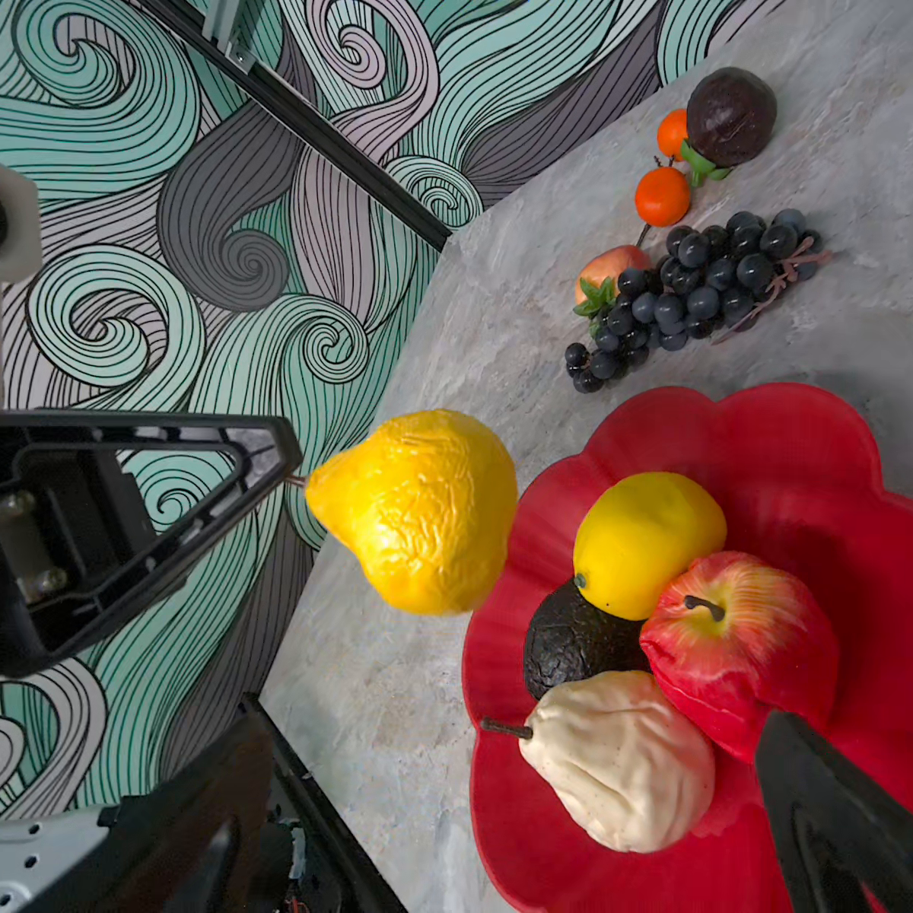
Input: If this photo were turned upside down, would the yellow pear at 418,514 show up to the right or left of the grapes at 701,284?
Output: right
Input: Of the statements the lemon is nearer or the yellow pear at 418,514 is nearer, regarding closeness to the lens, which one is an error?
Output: the lemon is nearer
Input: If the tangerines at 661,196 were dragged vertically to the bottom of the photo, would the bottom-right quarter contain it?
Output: yes
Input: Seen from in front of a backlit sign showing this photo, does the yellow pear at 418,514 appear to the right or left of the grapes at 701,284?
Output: left
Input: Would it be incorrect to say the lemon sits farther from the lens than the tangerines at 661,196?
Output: yes
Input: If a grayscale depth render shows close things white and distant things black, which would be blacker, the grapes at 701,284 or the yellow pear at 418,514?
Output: the grapes
